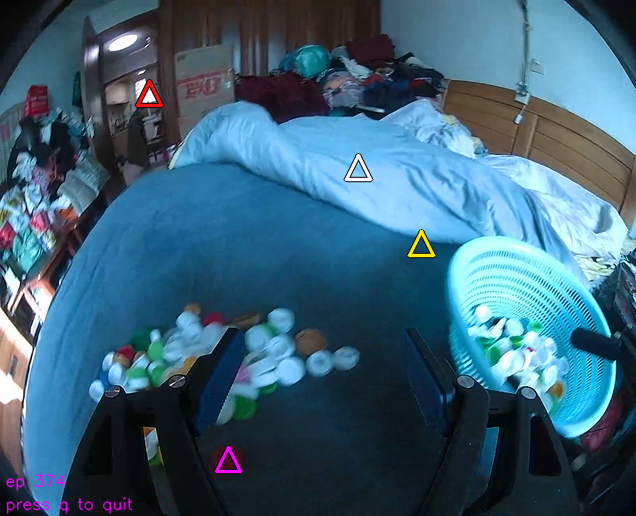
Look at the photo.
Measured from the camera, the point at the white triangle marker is 66.0 centimetres away.
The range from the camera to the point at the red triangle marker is 247.6 centimetres.
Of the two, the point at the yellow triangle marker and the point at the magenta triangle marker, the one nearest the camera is the point at the magenta triangle marker.
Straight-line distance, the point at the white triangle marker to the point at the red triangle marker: 426.4 centimetres.
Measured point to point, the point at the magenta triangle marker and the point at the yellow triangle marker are 54.0 centimetres apart.
